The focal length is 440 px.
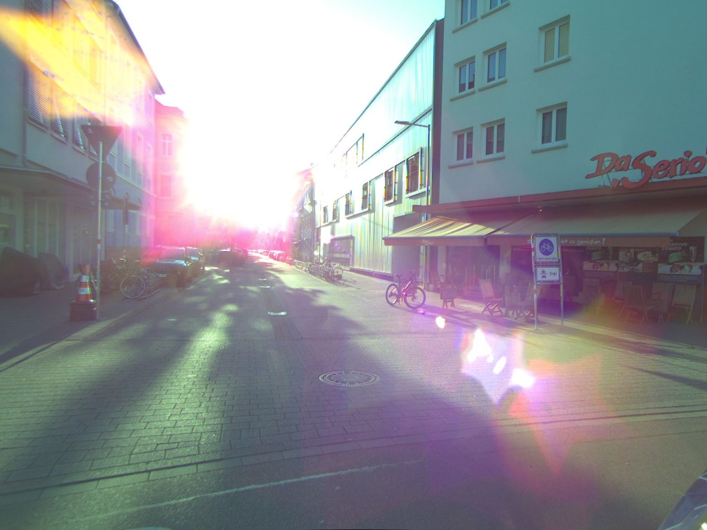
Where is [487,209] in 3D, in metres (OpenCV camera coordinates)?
(5.26, -2.10, 17.11)

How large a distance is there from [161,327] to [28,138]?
918 centimetres

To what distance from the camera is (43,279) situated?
12890 millimetres

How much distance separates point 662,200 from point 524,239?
3.88 metres

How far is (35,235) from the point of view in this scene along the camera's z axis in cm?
1421

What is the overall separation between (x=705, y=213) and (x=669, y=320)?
9.95 feet

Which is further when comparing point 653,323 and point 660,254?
point 660,254

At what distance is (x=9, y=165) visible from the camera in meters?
12.7

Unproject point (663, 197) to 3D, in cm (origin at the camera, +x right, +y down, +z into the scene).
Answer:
(872, -183, 1215)

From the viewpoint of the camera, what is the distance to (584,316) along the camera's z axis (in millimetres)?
11529

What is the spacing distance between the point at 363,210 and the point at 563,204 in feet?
59.3

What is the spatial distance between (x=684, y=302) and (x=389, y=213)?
16.3m

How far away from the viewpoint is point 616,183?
1178 cm

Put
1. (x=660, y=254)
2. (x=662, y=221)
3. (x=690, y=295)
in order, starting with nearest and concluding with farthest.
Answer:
(x=662, y=221), (x=690, y=295), (x=660, y=254)

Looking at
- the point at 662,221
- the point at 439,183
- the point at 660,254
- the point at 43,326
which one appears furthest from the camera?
the point at 439,183

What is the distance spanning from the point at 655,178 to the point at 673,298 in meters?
3.17

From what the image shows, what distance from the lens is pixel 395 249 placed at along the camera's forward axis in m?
25.0

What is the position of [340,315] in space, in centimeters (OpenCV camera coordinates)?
(-34, 128, 1158)

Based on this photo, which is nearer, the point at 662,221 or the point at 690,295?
the point at 662,221

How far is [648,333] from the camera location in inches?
364

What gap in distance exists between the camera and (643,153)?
36.9 ft

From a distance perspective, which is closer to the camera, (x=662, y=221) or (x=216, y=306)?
(x=662, y=221)

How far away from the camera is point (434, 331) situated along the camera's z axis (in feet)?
30.7
